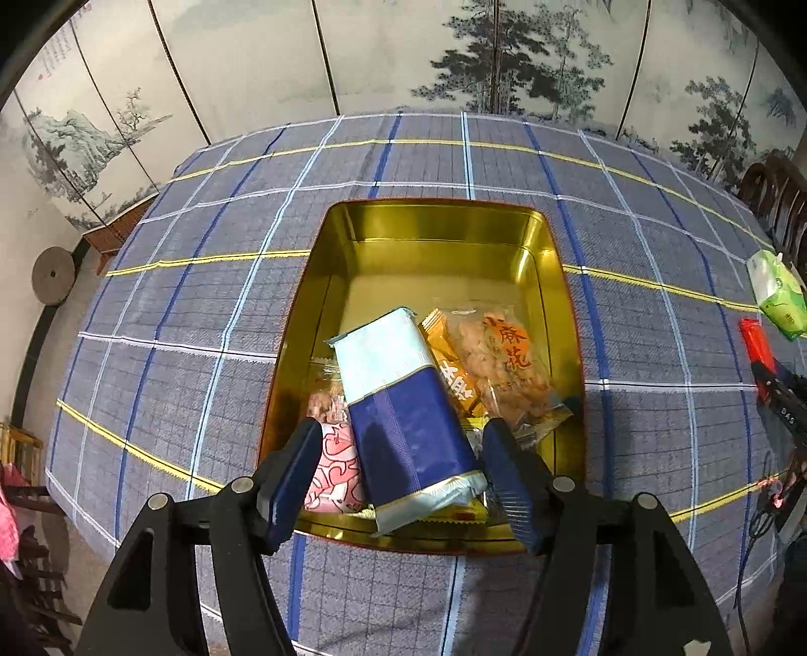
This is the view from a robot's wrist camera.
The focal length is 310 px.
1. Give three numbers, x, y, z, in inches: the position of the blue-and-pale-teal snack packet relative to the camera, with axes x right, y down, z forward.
(0.0, 1.2, 6.2)
